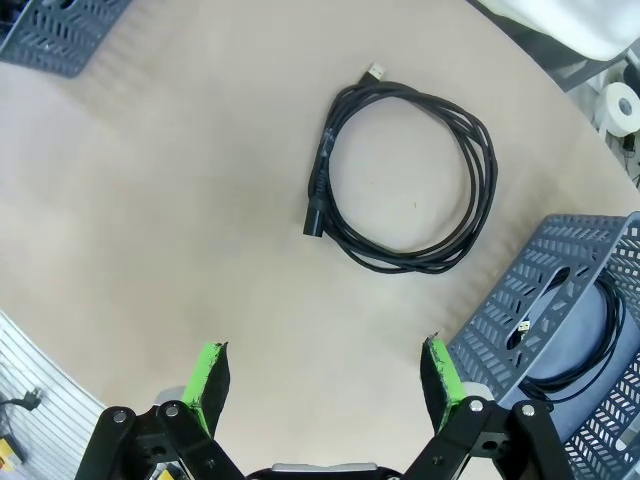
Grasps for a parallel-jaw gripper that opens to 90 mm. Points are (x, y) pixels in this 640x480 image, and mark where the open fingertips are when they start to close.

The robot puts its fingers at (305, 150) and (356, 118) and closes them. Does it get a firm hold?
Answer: No

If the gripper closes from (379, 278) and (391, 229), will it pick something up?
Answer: Yes

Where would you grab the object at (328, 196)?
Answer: [[455, 174], [500, 192]]

